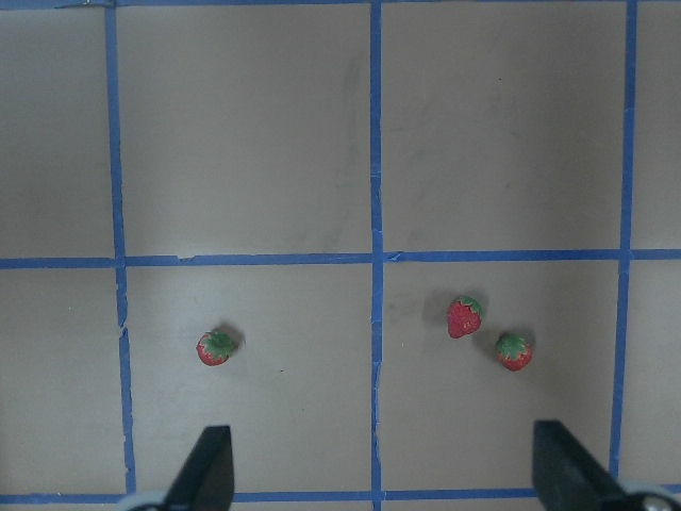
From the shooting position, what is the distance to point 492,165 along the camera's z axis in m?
0.459

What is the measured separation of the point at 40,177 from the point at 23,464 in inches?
11.08

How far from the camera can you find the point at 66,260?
46.3cm

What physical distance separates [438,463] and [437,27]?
1.357 feet

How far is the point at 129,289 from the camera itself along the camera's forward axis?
0.467 m

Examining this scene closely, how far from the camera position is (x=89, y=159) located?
45.5cm

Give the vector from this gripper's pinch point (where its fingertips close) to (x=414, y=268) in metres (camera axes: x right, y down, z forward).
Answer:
(0.056, -0.047, 0.308)

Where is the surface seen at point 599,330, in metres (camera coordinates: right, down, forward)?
(0.248, 0.070, 0.475)

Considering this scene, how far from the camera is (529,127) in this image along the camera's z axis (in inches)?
17.94

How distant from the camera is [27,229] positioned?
1.512 ft

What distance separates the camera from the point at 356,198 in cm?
46.1

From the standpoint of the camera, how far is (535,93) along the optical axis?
1.485 ft

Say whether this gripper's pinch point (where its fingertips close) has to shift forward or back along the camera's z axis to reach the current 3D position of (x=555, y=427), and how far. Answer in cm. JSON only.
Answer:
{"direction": "back", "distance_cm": 2.2}

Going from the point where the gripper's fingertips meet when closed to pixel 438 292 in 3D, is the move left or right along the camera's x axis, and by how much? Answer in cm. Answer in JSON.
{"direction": "right", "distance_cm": 8.0}

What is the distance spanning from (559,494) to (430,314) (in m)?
0.346

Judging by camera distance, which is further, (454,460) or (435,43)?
(454,460)

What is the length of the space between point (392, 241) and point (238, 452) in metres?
0.255

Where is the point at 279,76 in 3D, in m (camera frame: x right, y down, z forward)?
(-0.057, -0.165, 0.450)

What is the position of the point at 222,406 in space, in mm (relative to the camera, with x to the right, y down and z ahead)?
(-116, 144, 479)

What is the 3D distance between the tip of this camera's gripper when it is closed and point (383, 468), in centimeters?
36.0

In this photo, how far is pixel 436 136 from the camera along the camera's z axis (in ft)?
1.496

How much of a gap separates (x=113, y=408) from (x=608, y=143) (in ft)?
1.746

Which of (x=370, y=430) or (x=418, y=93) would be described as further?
(x=370, y=430)

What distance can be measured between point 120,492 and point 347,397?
244mm

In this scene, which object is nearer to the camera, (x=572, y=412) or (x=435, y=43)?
(x=435, y=43)
